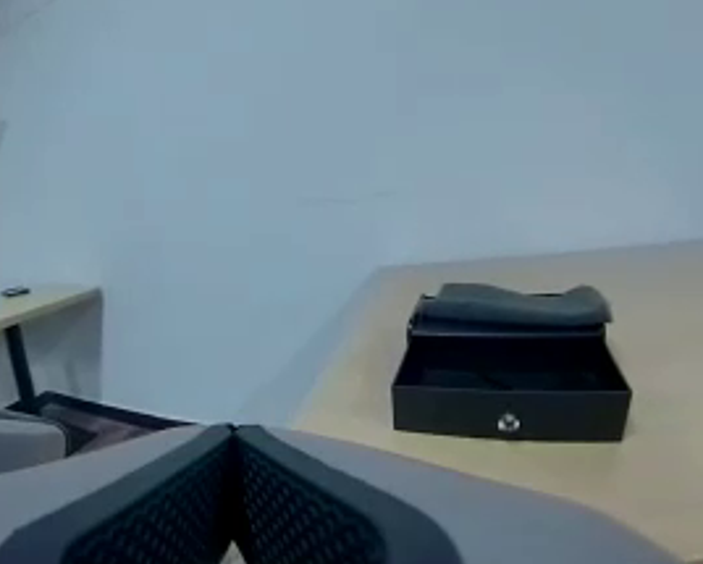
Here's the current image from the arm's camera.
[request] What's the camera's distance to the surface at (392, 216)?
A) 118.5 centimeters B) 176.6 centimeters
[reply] A)
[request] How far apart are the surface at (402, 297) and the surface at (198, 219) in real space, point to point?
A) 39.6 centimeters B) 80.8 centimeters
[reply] B)
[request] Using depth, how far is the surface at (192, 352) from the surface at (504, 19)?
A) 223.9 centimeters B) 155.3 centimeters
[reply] B)
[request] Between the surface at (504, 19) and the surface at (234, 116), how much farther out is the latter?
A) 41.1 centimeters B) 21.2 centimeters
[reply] B)
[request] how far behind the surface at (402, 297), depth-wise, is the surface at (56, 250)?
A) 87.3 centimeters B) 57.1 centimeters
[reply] B)
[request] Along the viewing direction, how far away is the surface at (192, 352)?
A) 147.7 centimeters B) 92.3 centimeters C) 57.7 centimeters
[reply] A)
